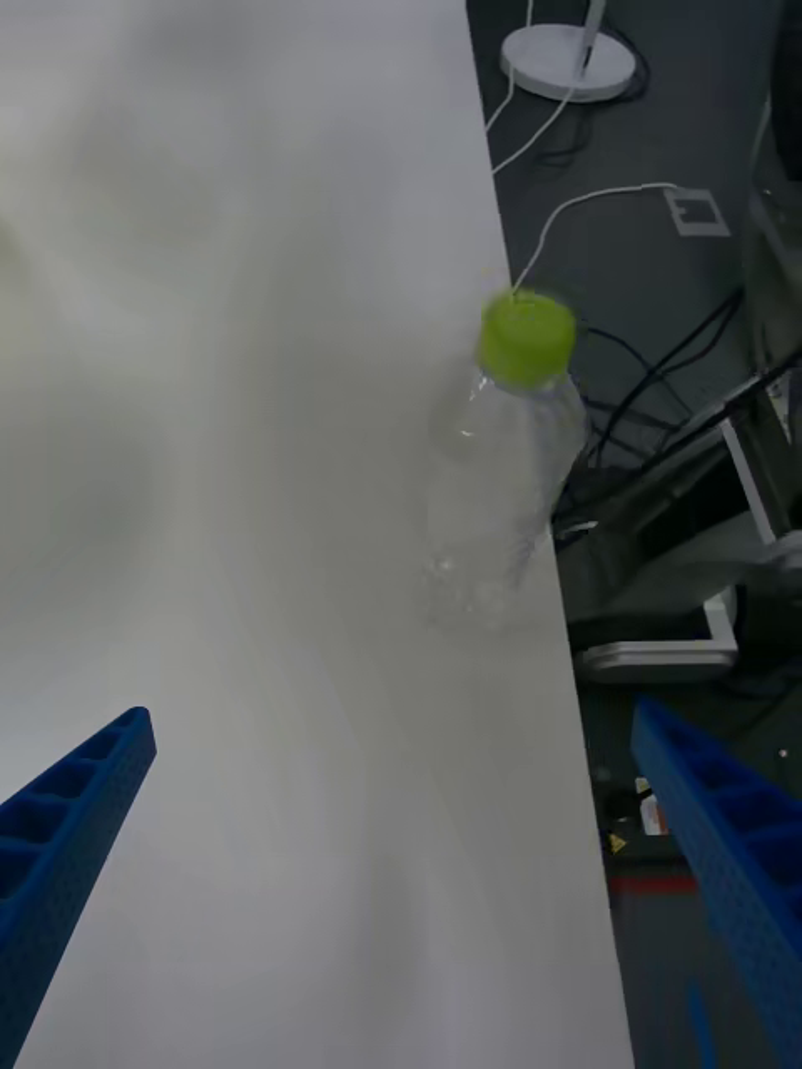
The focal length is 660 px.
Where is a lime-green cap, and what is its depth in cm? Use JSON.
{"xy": [525, 339], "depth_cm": 20.9}
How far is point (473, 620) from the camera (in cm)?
38.6
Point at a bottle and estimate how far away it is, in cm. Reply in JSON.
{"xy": [502, 443], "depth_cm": 23.7}
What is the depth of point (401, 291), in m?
0.530
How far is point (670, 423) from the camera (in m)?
1.447
